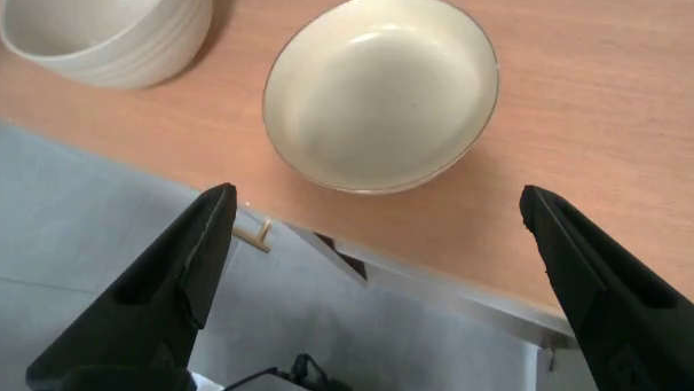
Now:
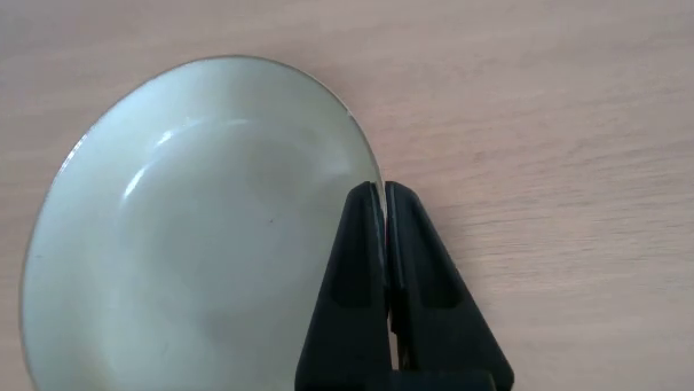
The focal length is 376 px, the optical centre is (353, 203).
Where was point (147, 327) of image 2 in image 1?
[296, 139]
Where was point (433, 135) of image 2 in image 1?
[537, 81]
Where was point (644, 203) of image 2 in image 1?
[677, 176]
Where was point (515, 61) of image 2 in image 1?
[629, 46]
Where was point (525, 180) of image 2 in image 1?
[592, 132]
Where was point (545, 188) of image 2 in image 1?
[605, 143]
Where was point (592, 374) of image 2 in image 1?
hidden
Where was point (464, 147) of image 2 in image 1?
[557, 96]
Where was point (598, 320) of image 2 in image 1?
hidden
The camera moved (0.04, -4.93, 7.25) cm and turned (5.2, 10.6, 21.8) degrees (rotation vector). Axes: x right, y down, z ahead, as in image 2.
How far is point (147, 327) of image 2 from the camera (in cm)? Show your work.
Match in image 1: (296, 139)
Lens distortion: small
Corrected for the turn = (296, 139) rotated by (-5.2, -10.6, -21.8) degrees = (210, 211)
Disparity in y = 211 − 327 = -116 px
Pixels from centre = 211 − 203 = 8 px
Depth = (focal length × move down − pixels from centre × move ahead) ÷ disparity = (376 × (-4.93) − 8 × 7.25) ÷ (-116) = (-1853.68 − 58) ÷ (-116) = -1911.68 ÷ (-116) = 16.5 cm
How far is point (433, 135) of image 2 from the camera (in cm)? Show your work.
Match in image 1: (537, 81)
Lens distortion: small
Corrected for the turn = (537, 81) rotated by (-5.2, -10.6, -21.8) degrees = (409, 81)
Disparity in y = 81 − 135 = -54 px
Pixels from centre = 81 − 203 = -122 px
Depth = (focal length × move down − pixels from centre × move ahead) ÷ disparity = (376 × (-4.93) − (-122) × 7.25) ÷ (-54) = (-1853.68 − (-884.5)) ÷ (-54) = -969.18 ÷ (-54) = 17.9 cm
